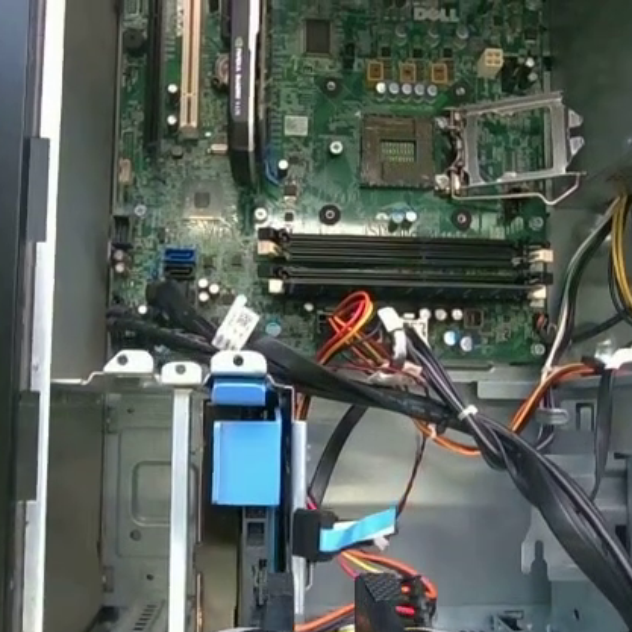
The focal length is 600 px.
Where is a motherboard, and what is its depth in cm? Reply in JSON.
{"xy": [320, 150], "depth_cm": 33.8}
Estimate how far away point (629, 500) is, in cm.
33.4
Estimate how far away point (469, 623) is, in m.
0.336
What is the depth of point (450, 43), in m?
0.345
